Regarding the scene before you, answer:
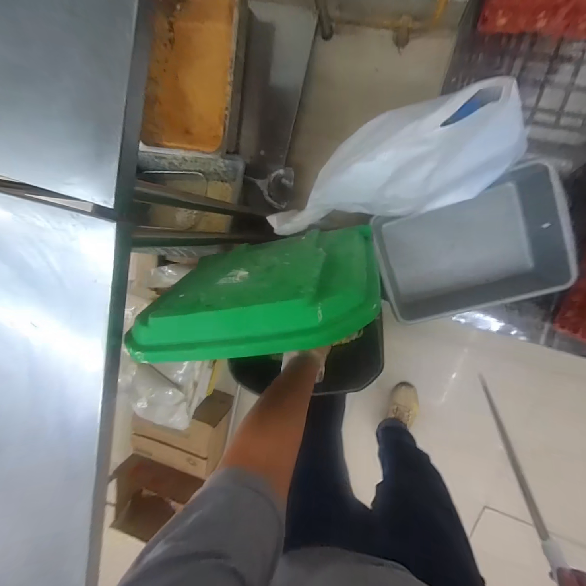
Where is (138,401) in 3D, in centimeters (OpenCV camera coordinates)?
(-51.1, 35.9, 100.1)

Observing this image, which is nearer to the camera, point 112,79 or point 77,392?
point 112,79

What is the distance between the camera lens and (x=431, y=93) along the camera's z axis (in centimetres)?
105.6

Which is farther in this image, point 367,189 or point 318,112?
point 318,112

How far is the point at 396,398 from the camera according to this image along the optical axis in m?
1.176

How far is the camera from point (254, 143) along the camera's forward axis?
111.2cm

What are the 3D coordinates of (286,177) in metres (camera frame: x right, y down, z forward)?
(-0.022, -0.386, 1.007)

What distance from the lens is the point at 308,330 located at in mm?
353

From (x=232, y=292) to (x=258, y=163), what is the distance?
0.802 meters

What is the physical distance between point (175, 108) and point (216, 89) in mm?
177

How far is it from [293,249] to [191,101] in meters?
0.833

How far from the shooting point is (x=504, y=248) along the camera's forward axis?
92.9 centimetres

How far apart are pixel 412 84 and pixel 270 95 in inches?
19.92

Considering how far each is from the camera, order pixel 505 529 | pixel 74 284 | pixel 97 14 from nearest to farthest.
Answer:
pixel 97 14 < pixel 74 284 < pixel 505 529

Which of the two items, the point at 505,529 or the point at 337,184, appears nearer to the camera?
the point at 337,184

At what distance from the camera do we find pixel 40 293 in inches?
18.11

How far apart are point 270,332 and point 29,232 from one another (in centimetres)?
37.6

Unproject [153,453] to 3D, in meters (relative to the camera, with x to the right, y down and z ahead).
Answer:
(-0.611, 0.703, 1.324)

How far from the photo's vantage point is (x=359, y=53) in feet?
3.495

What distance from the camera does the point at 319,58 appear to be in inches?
42.61

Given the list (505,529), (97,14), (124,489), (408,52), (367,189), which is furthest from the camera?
(124,489)

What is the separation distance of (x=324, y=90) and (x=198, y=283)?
39.78 inches

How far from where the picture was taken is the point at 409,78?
1.059 m
